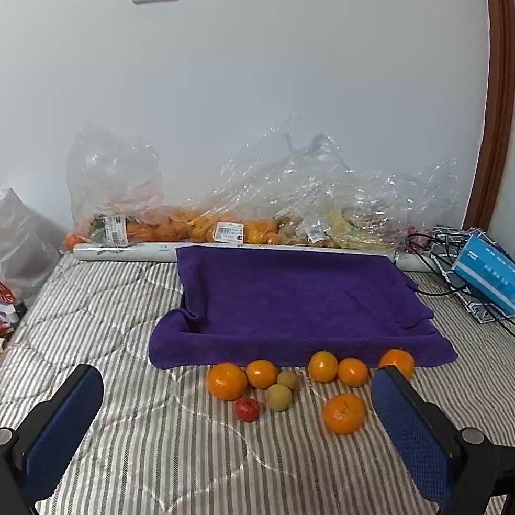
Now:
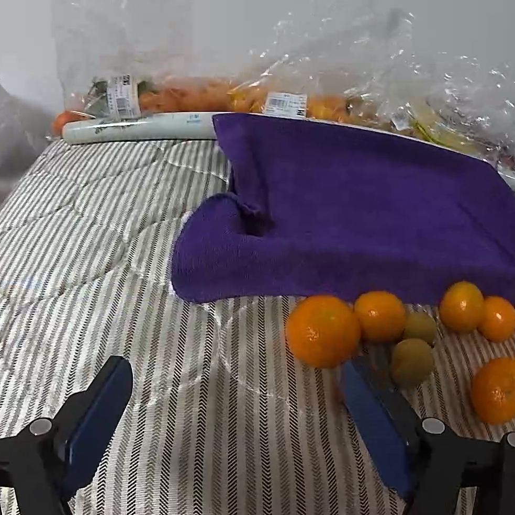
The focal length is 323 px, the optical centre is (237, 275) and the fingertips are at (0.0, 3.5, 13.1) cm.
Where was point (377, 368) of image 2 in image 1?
[261, 401]
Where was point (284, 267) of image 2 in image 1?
[208, 349]
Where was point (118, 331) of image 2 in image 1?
[119, 384]
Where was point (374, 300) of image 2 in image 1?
[258, 365]
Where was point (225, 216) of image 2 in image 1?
[177, 322]
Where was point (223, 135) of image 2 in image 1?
[180, 265]
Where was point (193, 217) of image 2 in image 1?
[160, 322]
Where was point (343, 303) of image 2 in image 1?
[236, 367]
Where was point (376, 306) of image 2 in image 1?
[259, 369]
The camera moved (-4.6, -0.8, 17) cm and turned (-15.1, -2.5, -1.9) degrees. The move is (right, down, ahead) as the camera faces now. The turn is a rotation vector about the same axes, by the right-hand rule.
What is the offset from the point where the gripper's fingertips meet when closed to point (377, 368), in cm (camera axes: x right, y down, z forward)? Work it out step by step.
In image 1: (261, 401)
Lens distortion: too large to triangulate
Estimated depth ≈ 17.3 cm
Right of the camera ≈ 8.3 cm
Down from the camera ≈ 5.5 cm
Offset = (right, down, depth) − fingertips = (8.3, 5.5, 17.3) − (0.0, 3.5, 13.1) = (8.3, 2.0, 4.2) cm
Is that point where the fingertips would close? no
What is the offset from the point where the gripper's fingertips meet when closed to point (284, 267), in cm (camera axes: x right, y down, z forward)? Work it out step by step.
In image 1: (208, 349)
Lens distortion: small
Corrected for the turn = (208, 349) rotated by (15.1, 2.5, 1.9) degrees = (222, 262)
Disparity in x = 222 − 284 = -62 px
Pixels from centre = 222 − 237 = -15 px
Depth = (focal length × move right − pixels from centre × move ahead) / disparity = (323 × (-4.6) − (-15) × 17) / (-62) = (-1485.8 − (-255)) / (-62) = -1230.8 / (-62) = 19.9 cm
Right of the camera = (x − centre x) × depth / focal length = (284 − 237) × 19.9 / 323 = 2.9 cm
Down from the camera = (y − centre y) × depth / focal length = (267 − 275) × 19.9 / 323 = -0.5 cm
Offset = (right, down, depth) − fingertips = (2.9, -0.5, 19.9) − (0.0, 3.5, 13.1) = (2.9, -4.0, 6.8) cm
Is that point where the fingertips would close? no
